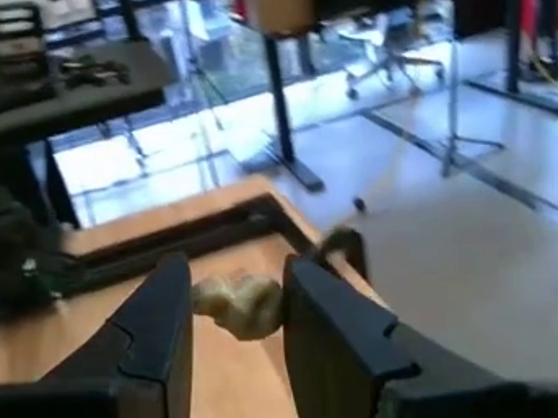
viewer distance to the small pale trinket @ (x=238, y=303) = 10.4cm.
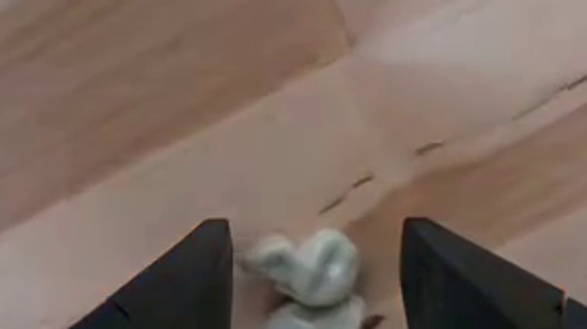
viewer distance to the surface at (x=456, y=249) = 9.1cm.
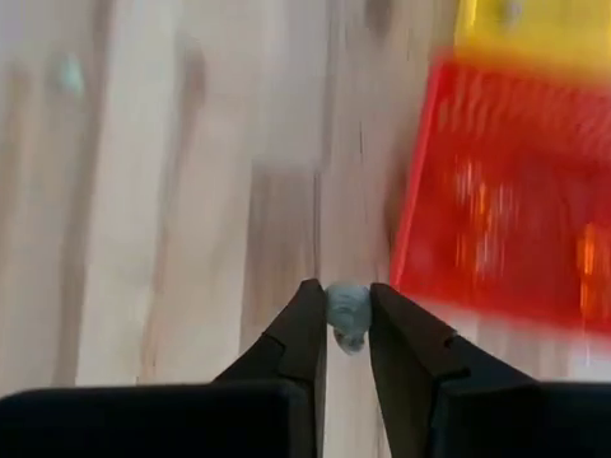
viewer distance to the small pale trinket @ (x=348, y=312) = 9.6cm.
